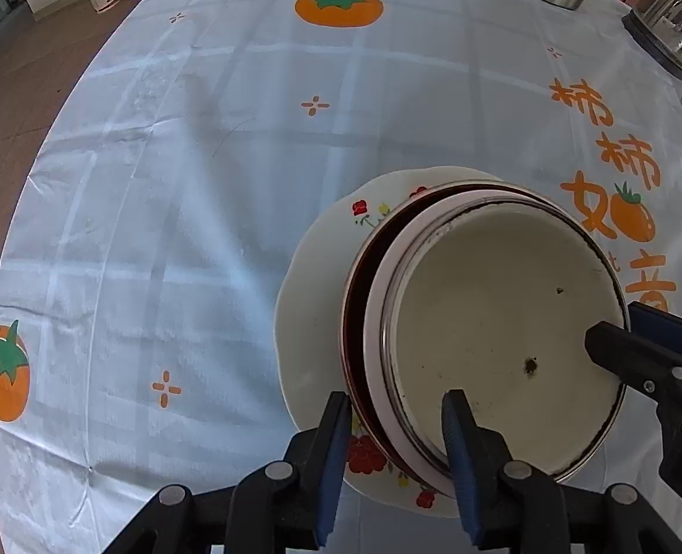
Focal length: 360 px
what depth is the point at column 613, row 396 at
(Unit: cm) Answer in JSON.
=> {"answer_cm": 11.2}
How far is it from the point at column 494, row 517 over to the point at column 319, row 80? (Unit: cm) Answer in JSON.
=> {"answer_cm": 29.4}
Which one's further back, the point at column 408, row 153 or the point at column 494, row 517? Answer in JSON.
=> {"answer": "point at column 408, row 153"}
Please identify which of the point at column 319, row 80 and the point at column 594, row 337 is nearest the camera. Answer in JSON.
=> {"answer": "point at column 594, row 337"}
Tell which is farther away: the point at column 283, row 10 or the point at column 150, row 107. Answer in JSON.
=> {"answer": "point at column 283, row 10"}
